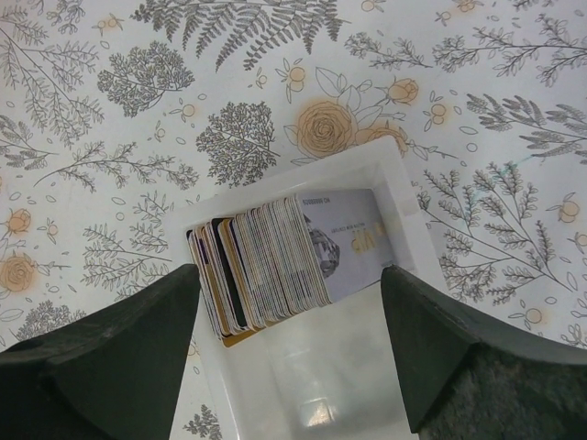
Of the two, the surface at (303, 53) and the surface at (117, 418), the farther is the surface at (303, 53).
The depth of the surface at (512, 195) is 24.7 cm.
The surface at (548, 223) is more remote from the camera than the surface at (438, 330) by 15.1 cm.
